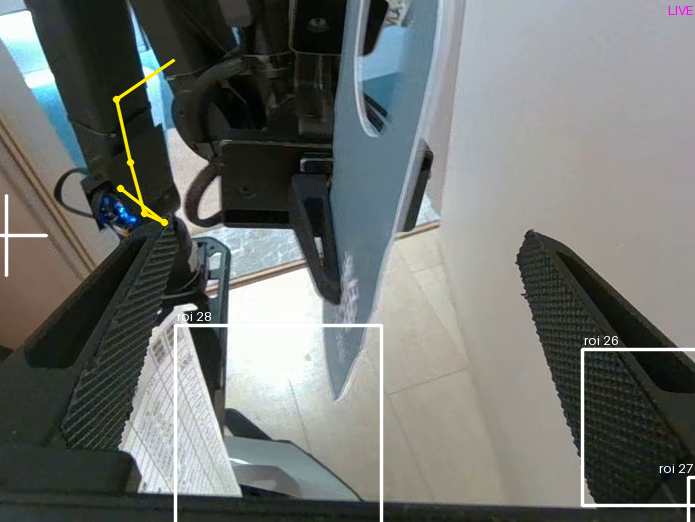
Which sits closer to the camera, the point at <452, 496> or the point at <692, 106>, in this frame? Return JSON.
{"value": "point at <692, 106>"}
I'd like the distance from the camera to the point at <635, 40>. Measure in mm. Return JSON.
{"value_mm": 407}
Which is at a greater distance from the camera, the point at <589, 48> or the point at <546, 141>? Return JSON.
{"value": "point at <546, 141>"}
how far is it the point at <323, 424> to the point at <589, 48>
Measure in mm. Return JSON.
{"value_mm": 861}
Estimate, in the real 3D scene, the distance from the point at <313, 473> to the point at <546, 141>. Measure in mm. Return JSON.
{"value_mm": 619}
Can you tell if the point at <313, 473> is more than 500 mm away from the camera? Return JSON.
{"value": true}
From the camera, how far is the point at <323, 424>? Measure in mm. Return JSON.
{"value_mm": 1051}
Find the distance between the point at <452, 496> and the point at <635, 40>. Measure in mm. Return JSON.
{"value_mm": 827}
